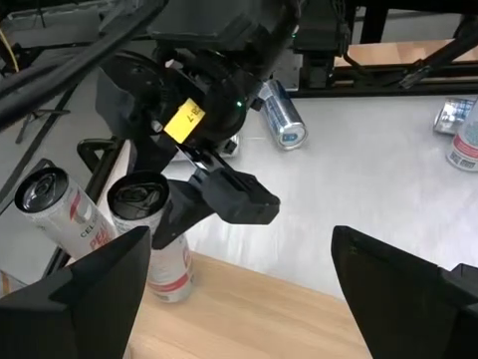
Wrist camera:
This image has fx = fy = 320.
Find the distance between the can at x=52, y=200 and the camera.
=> approximately 298 millimetres
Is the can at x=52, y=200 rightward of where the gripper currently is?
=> no
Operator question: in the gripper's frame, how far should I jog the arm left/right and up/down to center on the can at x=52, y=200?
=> left 156 millimetres, down 62 millimetres
